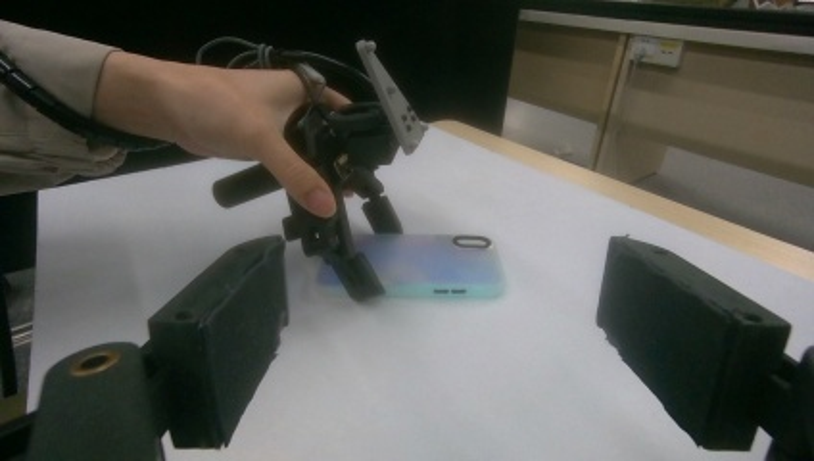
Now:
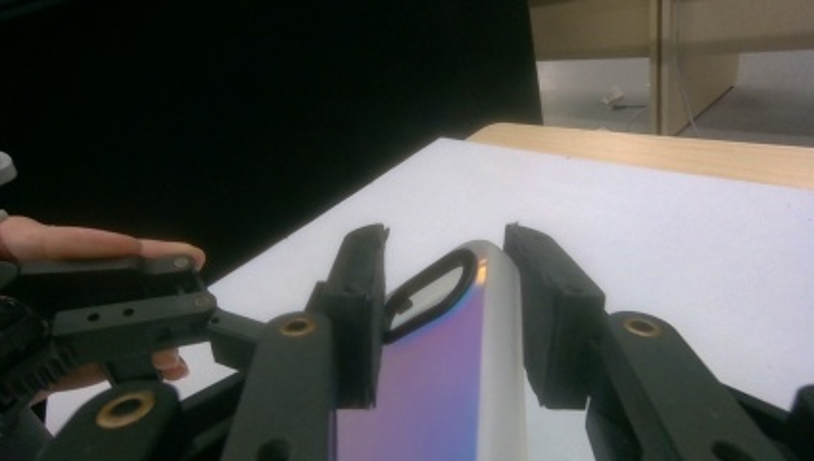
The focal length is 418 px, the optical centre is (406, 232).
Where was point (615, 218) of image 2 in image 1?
[504, 189]
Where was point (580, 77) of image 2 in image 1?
[543, 126]
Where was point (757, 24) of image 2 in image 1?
[678, 125]
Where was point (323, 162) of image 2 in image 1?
hidden
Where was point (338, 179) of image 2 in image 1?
hidden
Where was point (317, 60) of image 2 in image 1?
[320, 24]
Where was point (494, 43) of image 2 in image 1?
[477, 66]
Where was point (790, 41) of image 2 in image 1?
[696, 147]
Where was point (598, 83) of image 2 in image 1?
[555, 135]
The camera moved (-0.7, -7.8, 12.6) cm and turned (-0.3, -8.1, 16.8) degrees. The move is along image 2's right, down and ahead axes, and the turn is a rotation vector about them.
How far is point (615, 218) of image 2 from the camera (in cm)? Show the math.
Same point in image 1: (504, 189)
Lens distortion: small
With the camera's turn undone = (504, 189) rotated by (0.3, 8.1, -16.8) degrees = (550, 148)
Disparity in y = 148 − 218 = -70 px
Pixels from centre = 148 − 232 = -84 px
Depth = (focal length × move down − pixels from centre × move ahead) ÷ disparity = (418 × (-7.8) − (-84) × 12.6) ÷ (-70) = (-3260.4 − (-1058.4)) ÷ (-70) = -2202 ÷ (-70) = 31.5 cm
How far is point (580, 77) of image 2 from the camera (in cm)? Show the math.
Same point in image 1: (543, 126)
Lens distortion: small
With the camera's turn undone = (543, 126) rotated by (0.3, 8.1, -16.8) degrees = (572, 72)
Disparity in x = 572 − 580 = -8 px, too small to triangulate
Estimated depth ≈ 238.4 cm
